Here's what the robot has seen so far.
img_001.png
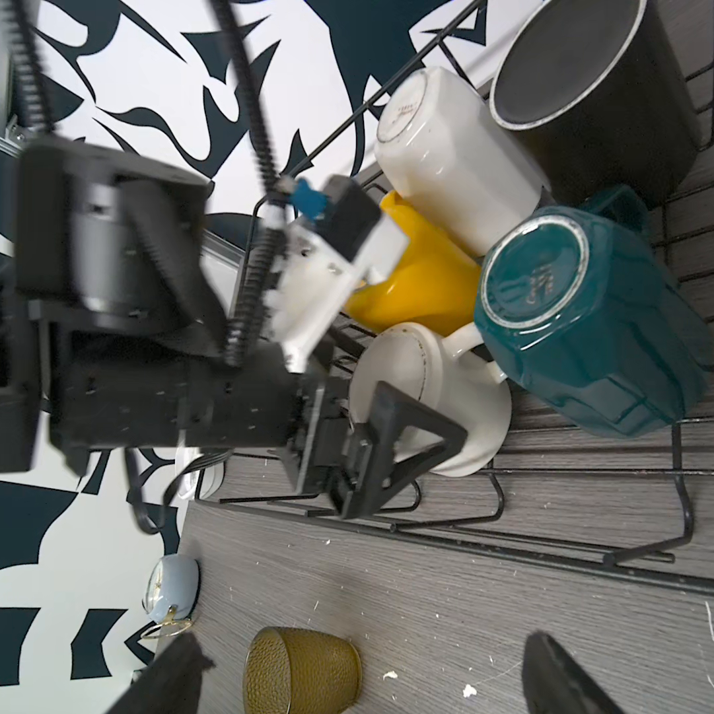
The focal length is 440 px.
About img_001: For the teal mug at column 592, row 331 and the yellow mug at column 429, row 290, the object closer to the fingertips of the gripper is the teal mug.
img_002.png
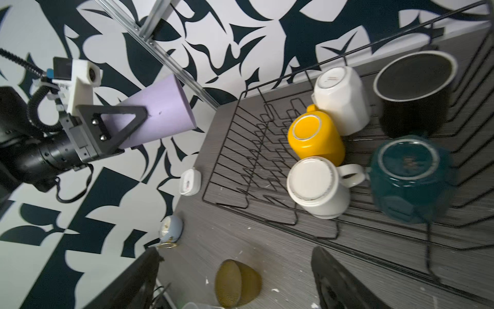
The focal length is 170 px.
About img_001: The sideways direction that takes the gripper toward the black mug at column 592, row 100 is right.
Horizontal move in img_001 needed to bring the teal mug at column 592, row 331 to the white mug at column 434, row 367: left.
